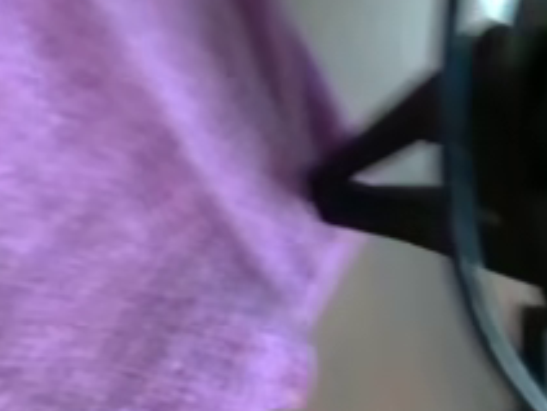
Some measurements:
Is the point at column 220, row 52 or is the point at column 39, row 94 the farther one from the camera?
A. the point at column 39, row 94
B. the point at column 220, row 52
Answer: B. the point at column 220, row 52
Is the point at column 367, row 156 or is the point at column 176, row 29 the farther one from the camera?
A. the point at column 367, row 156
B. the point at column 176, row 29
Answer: A. the point at column 367, row 156
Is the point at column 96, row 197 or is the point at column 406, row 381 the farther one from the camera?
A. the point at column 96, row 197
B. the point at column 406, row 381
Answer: B. the point at column 406, row 381
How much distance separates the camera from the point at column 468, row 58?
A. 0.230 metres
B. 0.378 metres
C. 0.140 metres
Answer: A. 0.230 metres
